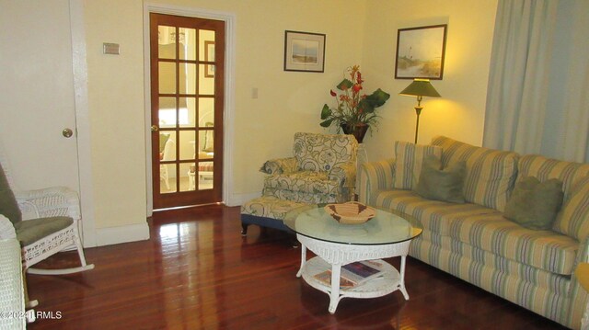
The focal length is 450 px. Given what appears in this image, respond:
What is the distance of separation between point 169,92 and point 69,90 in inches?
48.9

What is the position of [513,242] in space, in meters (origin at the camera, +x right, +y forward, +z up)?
(1.38, 2.86, -0.49)

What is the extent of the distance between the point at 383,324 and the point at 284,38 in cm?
344

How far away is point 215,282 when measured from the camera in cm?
312

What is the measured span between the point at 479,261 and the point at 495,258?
129 millimetres

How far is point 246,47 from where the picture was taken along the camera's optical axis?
192 inches

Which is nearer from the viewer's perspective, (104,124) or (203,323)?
(203,323)

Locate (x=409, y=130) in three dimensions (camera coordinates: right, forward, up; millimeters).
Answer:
(1283, 5023, 388)

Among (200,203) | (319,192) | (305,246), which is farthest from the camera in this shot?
(200,203)

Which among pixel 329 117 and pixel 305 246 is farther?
pixel 329 117

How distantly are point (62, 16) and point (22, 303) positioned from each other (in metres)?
2.56

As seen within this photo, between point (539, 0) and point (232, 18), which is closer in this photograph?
point (539, 0)

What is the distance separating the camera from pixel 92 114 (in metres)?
3.55

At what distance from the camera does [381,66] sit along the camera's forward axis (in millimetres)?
5367

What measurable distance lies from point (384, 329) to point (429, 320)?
0.32m

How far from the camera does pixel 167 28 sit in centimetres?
449

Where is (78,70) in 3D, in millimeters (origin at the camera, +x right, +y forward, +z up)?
(-1648, 3455, 724)

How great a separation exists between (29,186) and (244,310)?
1.99m

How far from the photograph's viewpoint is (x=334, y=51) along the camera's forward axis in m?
5.47

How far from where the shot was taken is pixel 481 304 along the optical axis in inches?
116

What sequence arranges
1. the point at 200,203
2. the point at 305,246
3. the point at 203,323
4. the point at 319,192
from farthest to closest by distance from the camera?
the point at 200,203 > the point at 319,192 > the point at 305,246 > the point at 203,323

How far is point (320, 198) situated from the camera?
4.23 meters

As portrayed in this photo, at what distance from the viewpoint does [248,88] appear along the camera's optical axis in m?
4.96
